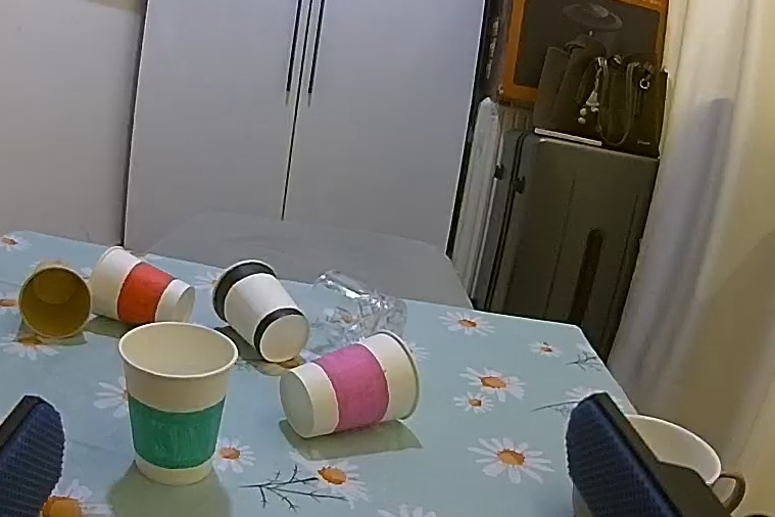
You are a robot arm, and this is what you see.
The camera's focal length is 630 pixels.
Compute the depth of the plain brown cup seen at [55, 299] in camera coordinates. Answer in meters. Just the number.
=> 0.566
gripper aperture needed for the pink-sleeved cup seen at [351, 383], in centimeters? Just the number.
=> 6.5
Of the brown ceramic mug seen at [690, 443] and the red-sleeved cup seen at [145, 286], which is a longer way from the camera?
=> red-sleeved cup
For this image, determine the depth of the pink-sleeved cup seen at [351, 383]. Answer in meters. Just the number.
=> 0.456
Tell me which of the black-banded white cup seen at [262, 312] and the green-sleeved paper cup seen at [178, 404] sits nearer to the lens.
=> green-sleeved paper cup
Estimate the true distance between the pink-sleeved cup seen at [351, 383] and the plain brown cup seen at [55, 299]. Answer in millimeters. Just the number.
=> 300
